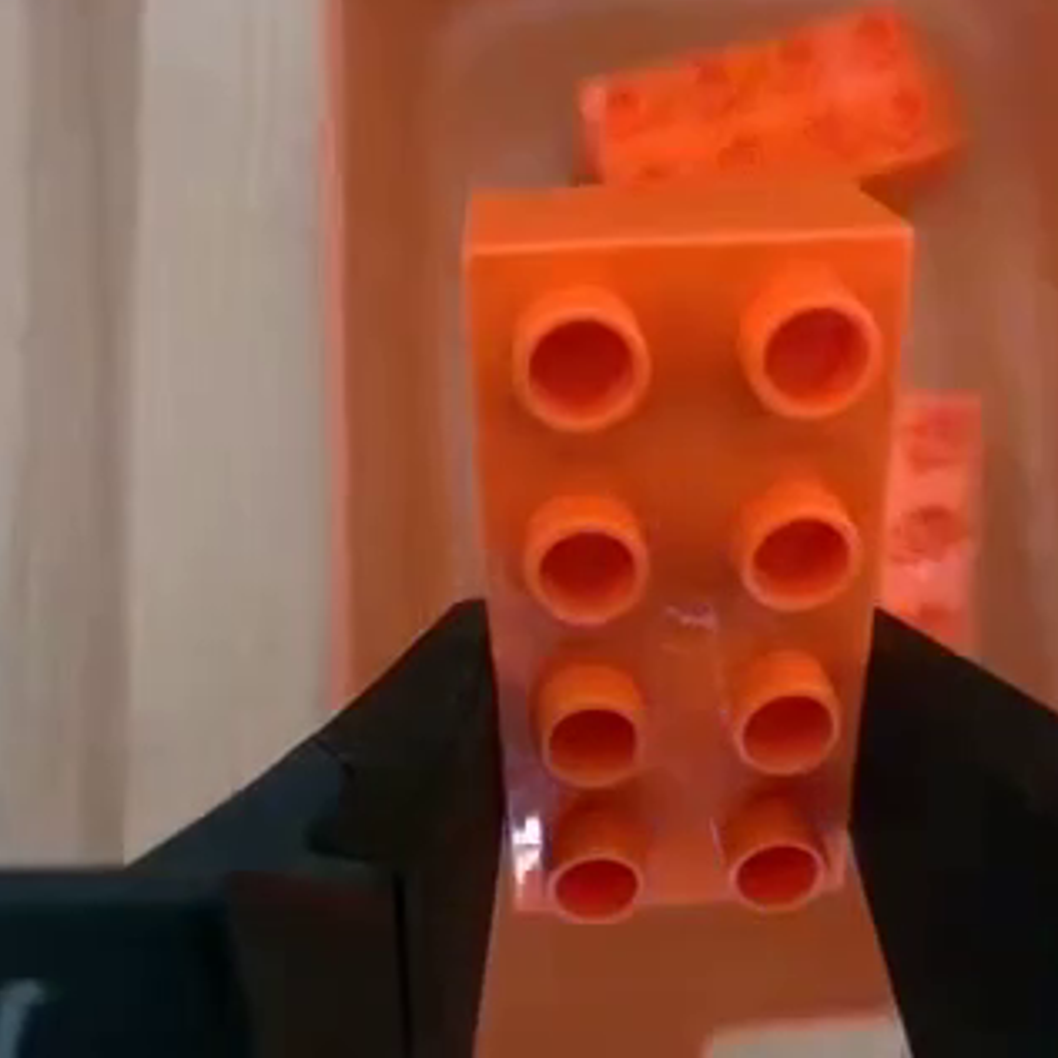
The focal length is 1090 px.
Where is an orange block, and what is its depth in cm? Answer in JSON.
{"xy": [815, 102], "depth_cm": 19.0}
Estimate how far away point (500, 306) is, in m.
0.075
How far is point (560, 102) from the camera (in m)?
0.210
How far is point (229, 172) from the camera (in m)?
0.215
